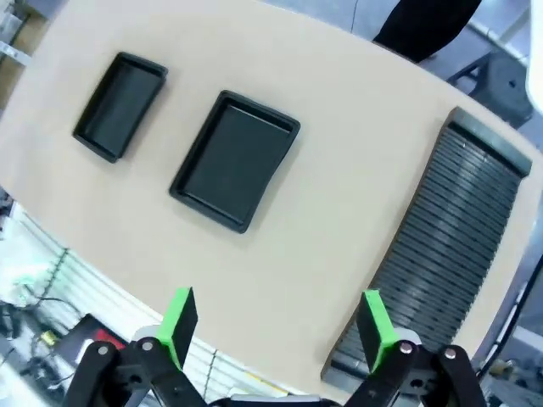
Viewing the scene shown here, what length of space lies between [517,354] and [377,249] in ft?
5.021

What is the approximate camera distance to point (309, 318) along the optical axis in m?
0.456

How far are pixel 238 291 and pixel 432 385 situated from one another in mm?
403

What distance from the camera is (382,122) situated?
45.7 centimetres

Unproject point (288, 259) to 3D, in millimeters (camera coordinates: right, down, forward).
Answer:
(22, 73, 462)

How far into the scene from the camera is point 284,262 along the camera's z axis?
463 millimetres

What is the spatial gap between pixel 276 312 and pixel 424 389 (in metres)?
0.390

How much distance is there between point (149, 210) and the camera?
1.594ft

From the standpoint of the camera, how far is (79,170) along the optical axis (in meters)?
0.503

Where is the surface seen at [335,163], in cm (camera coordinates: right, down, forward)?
(9.4, -7.4, 46.1)

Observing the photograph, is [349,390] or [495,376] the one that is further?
[495,376]

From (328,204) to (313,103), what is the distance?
0.164 meters

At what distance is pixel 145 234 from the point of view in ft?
1.593

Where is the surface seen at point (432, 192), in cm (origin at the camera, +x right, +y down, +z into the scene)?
(24.3, -3.0, 42.8)

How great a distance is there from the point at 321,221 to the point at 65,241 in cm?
48.5

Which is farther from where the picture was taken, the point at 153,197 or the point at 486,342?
the point at 486,342

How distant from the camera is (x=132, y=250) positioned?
0.487 m

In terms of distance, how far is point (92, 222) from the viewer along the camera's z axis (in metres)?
0.497

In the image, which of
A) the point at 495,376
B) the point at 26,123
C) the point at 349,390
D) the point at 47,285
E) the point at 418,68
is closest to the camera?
the point at 349,390

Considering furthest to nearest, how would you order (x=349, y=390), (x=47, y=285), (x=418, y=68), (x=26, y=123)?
(x=47, y=285), (x=26, y=123), (x=418, y=68), (x=349, y=390)

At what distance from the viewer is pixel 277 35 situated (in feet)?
1.567

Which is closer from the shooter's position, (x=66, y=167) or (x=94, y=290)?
(x=66, y=167)

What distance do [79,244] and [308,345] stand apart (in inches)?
17.87
